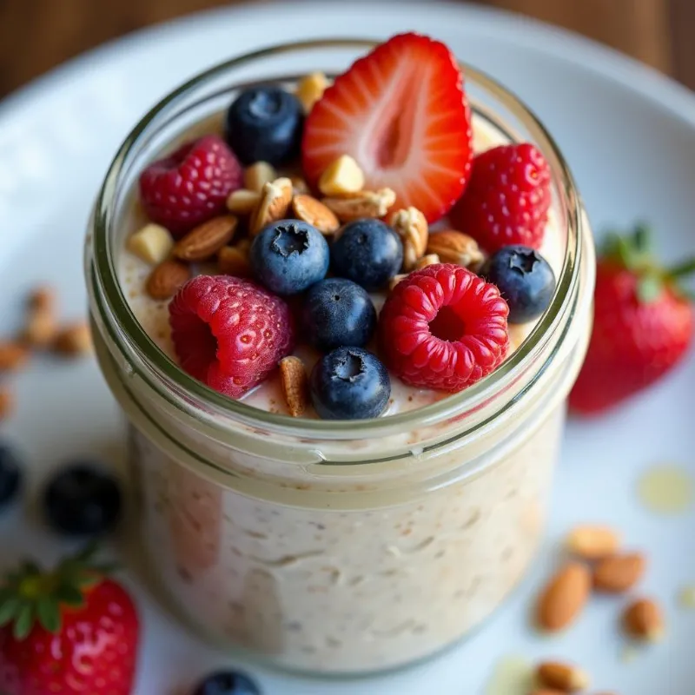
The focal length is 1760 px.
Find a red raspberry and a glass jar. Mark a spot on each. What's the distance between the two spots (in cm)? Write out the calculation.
Red raspberry: pixel (443, 327), depth ≈ 29.1 cm
Glass jar: pixel (321, 483), depth ≈ 29.2 cm
Difference across the image ≈ 3.3 cm
Depth difference = 29.2 − 29.1 = 0.1 cm
Total distance = √(difference across the image² + depth difference²) = √(3.3² + 0.1²) = 3.3 cm
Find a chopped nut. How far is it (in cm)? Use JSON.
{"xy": [362, 204], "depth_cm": 30.1}
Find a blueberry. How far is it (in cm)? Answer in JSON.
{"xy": [349, 385], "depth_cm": 27.6}
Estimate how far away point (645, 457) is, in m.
0.377
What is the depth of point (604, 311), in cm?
38.3
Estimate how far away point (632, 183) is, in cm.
41.0
